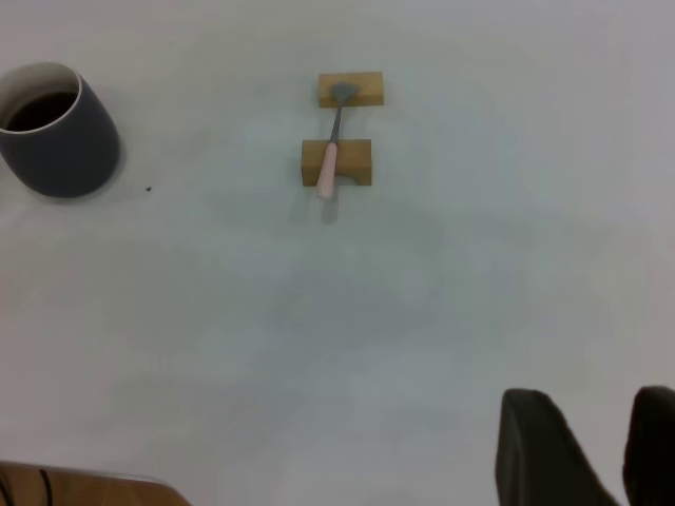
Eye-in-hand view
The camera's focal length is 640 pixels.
Query: How far is the spot at pixel <63, 403> from where the picture was taken? Use millimeters. Roughly is fine. Write numbers in words.
Result: four hundred eighty-one millimetres
Query: How far is the spot at pixel <374, 397> from where the picture was taken? Use millimeters. Roughly is fine. Write numbers in words.
Result: four hundred seventy-six millimetres
Query: How far is the spot at pixel <259, 375> from where the picture was taken? Use millimeters. Roughly is fine. Write numbers in words.
Result: four hundred eighty-seven millimetres
Query: How far is the spot at pixel <206, 91> from where the picture was taken? Use millimeters. Roughly is fine. Write numbers in words.
Result: six hundred twenty-six millimetres
Query: How far is the spot at pixel <308, 335> from where the picture was taken? Use millimeters. Roughly is fine. Write numbers in words.
Result: five hundred two millimetres
Query: How far is the spot at pixel <326, 303> from where the picture was taken? Use millimeters. Roughly is fine. Write numbers in words.
Result: five hundred fifteen millimetres
Query: Tell me the distance from the viewpoint to the spot at pixel <468, 45>. Use millimeters. Roughly is fine. Write numbers in words.
Result: six hundred forty-seven millimetres
Query: How far is the spot at pixel <468, 45> located from the spot at pixel <259, 375>? Use millimeters. Roughly is fine. Write numbers in words.
Result: three hundred ninety-three millimetres
